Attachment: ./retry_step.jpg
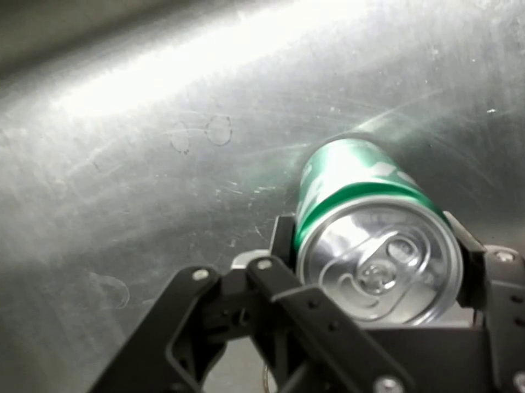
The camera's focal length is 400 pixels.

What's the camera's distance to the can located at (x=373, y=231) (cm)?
about 13.3cm
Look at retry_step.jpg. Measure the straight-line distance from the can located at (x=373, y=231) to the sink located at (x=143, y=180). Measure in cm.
about 15.4cm
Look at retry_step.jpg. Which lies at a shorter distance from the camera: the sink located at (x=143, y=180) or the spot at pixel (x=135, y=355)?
the spot at pixel (x=135, y=355)
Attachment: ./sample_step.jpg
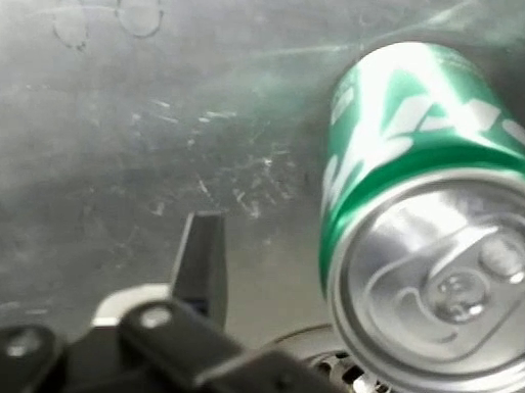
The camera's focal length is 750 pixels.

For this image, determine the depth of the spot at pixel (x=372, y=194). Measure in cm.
about 15.0cm
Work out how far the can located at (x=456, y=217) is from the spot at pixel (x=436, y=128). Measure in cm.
about 2.2cm
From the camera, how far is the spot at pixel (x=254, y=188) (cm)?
about 26.0cm
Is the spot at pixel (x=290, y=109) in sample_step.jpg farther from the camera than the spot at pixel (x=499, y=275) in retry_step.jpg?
yes
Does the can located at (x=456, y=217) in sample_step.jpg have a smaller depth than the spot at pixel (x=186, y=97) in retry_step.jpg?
yes
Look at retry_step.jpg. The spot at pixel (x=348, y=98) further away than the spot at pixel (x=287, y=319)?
yes
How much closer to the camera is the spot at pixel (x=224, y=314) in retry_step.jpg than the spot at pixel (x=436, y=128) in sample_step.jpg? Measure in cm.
4.3cm
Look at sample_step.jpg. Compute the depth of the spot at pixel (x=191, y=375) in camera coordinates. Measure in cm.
about 10.0cm
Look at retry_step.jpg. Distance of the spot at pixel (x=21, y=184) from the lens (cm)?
about 25.0cm
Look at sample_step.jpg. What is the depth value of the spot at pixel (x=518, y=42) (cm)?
about 23.5cm
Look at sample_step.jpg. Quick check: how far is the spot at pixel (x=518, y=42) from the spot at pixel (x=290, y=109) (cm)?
about 7.6cm
